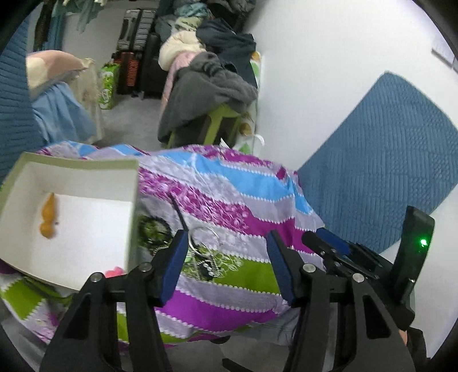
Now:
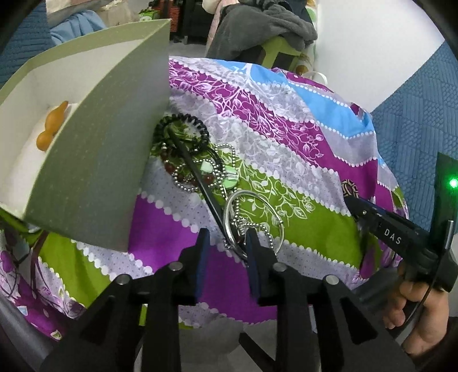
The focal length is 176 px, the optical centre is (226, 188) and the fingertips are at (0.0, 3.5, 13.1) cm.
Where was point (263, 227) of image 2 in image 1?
[210, 279]
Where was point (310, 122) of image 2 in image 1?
[238, 203]
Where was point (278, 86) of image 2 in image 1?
[215, 176]
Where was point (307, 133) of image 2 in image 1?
[237, 212]
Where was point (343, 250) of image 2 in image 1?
[268, 284]
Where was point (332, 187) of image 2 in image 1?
[258, 245]
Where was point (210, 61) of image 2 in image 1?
[165, 160]
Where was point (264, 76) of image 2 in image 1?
[205, 166]
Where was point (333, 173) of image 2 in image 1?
[256, 237]
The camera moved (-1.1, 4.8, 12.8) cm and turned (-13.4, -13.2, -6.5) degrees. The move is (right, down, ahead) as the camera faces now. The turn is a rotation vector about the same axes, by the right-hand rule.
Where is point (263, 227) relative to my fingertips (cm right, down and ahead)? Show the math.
In image 1: (210, 279)
Lens distortion: too large to triangulate
Depth by eye ~ 15.7 cm
Right of the camera = (x - centre x) * depth / focal length = (263 - 226) * 15.7 / 176 = 3.3 cm
Down from the camera = (y - centre y) * depth / focal length = (227 - 188) * 15.7 / 176 = 3.5 cm
From the fingertips = (right, down, depth) - fingertips = (3.3, 3.5, 15.7) - (0.0, 3.5, 13.1) = (3.3, 0.0, 2.6) cm
Between the fingers? no
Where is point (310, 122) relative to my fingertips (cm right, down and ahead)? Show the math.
In image 1: (238, 203)
Lens distortion: too large to triangulate
Depth by eye ~ 21.8 cm
Right of the camera ~ 11.8 cm
Down from the camera ~ -9.5 cm
From the fingertips = (right, down, depth) - fingertips = (11.8, -9.5, 21.8) - (0.0, 3.5, 13.1) = (11.8, -13.0, 8.7) cm
Between the fingers? no
